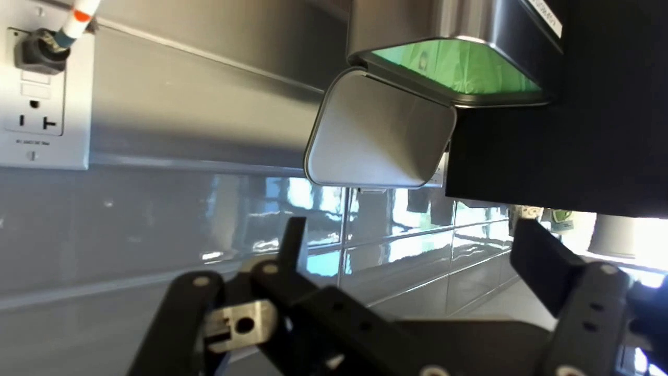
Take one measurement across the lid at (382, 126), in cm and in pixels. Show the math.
Physical span ~ 10.9 cm
Opposite edges: (358, 187), (398, 89)
Span in the image = sqrt((398 - 358)**2 + (187 - 89)**2) = 106 px
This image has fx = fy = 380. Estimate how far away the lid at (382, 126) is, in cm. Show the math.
Distance = focal length * physical span / span in the image = 380 * 10.9 / 106 = 39.1 cm
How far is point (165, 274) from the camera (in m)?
0.36
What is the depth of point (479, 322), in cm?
9.5
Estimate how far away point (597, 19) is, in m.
0.39
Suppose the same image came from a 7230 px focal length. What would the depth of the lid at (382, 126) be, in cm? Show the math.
Distance = focal length * physical span / span in the image = 7230 * 10.9 / 106 = 743.5 cm
